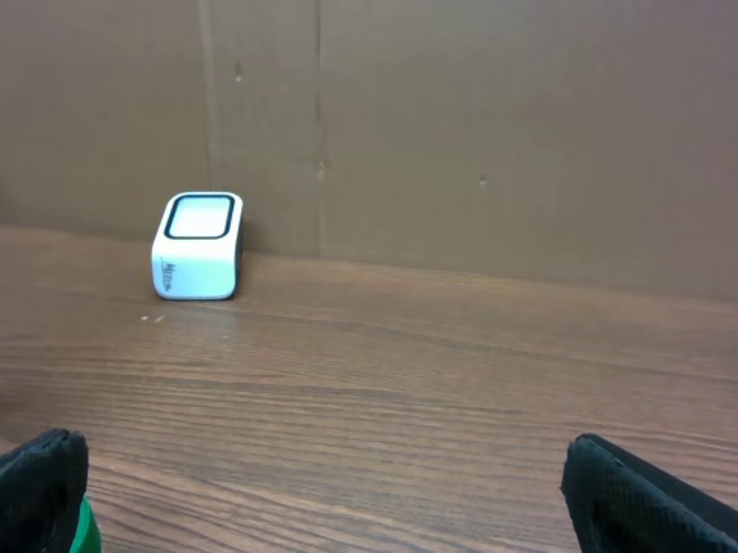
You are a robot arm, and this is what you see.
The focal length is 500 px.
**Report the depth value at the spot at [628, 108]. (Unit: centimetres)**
About 52.4 cm

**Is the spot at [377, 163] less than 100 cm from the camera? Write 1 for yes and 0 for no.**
1

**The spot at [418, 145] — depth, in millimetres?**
About 575 mm

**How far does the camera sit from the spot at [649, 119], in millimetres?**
About 524 mm

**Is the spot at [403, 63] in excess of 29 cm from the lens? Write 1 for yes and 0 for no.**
1

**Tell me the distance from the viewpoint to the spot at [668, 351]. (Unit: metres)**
About 0.492 m

